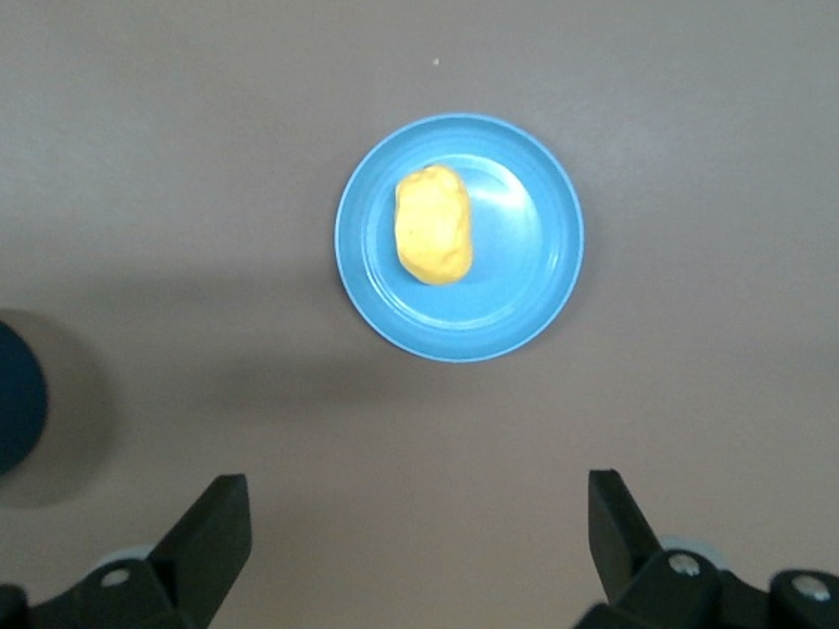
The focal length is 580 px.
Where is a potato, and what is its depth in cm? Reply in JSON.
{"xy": [432, 224], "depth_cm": 42.6}
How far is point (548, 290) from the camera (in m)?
0.468
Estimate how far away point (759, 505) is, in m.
0.504
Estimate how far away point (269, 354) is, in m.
0.491
